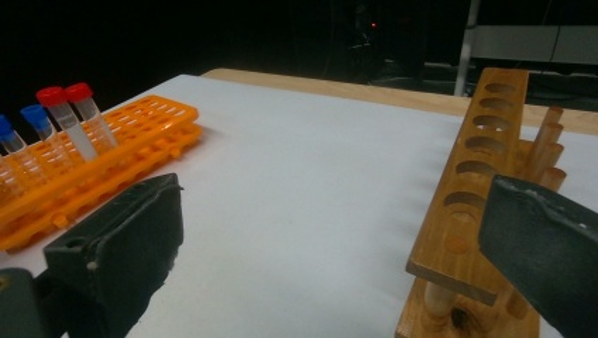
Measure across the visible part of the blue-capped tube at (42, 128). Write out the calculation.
Real size ≈ 7.3 cm
Edges: (30, 106), (65, 170)
Size in pixels = √((65 − 30)² + (170 − 106)²) = 73 px
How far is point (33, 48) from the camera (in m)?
0.80
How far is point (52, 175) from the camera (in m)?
0.31
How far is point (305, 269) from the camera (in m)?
0.24
